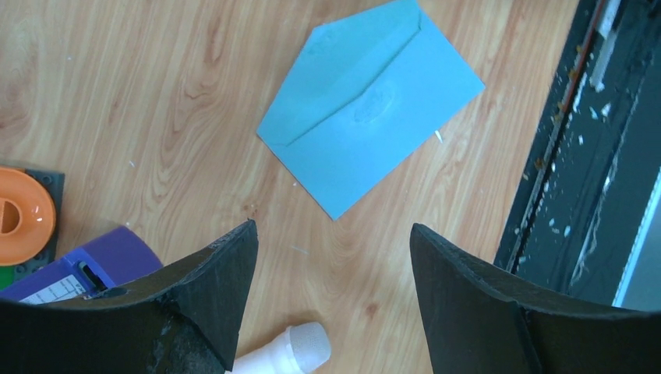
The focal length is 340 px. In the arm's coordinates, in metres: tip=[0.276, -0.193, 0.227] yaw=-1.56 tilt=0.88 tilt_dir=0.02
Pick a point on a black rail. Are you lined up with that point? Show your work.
Black rail: pixel (577, 156)
Going straight down, the gripper lands at: (335, 204)
Gap right in the picture ≈ 0.271 m
Gap up in the picture ≈ 0.056 m
Picture right, in the arm's axes = (cos(yaw), sin(yaw)) = (cos(-1.56), sin(-1.56)) = (0.011, -1.000)
Picture up, in the arm's axes = (-sin(yaw), cos(yaw)) = (1.000, 0.011)
Move = gap right · picture right + gap up · picture up = 0.271 · (0.011, -1.000) + 0.056 · (1.000, 0.011) = (0.059, -0.270) m
Target = tip + move = (0.276, -0.193) + (0.059, -0.270) = (0.335, -0.463) m
Distance to move = √(0.059² + (-0.270)²) = 0.276 m
Lined up (within 0.02 m)? 0.276 ≥ 0.02, so no
